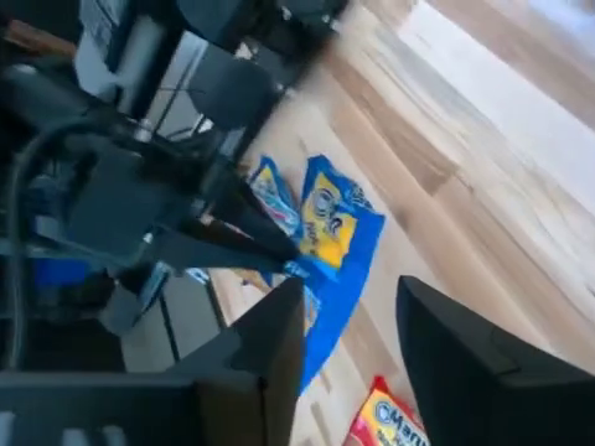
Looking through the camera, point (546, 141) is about 32 centimeters away.
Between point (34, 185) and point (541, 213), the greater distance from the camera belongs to point (541, 213).
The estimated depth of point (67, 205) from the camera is 21 centimeters.
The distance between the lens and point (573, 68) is 31 centimeters.
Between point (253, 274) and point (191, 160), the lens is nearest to point (191, 160).
